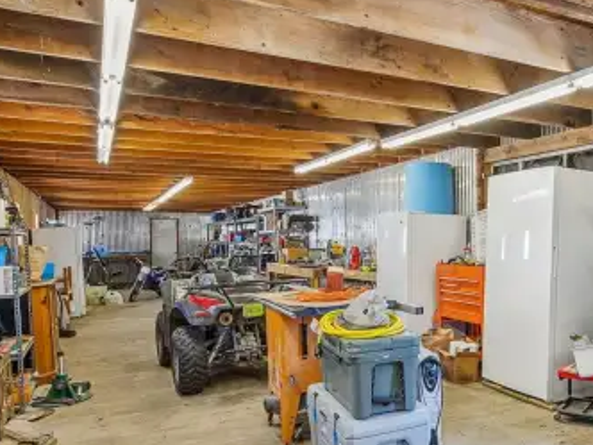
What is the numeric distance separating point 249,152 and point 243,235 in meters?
5.59

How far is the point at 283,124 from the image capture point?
5.43 m

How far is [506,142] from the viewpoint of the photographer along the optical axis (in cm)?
603

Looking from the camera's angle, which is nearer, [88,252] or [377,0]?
[377,0]

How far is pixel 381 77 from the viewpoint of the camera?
4463 millimetres

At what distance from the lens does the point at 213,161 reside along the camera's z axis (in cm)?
809

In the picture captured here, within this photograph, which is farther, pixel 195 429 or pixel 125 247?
pixel 125 247

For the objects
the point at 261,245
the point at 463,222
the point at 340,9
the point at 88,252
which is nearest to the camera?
the point at 340,9

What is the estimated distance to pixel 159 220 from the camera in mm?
18666

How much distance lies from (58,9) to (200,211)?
15.7m

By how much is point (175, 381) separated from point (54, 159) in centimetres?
423

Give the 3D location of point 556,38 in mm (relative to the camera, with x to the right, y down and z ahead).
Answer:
(1703, -1211, 3268)

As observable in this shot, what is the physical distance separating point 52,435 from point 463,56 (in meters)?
4.19

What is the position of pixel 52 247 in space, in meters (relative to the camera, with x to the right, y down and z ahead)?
(-4.42, 0.49, 10.82)

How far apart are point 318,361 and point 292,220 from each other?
6.46 m

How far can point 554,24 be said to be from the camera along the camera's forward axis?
128 inches

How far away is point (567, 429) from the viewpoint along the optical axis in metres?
3.63

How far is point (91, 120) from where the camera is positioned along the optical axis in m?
5.63

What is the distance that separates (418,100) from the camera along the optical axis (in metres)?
4.60

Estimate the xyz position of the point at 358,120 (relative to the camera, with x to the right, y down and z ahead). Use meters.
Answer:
(0.67, -1.07, 5.57)

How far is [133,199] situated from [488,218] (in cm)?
1074

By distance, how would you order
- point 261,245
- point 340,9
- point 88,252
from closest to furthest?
point 340,9 → point 261,245 → point 88,252

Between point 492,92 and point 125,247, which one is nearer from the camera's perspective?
point 492,92
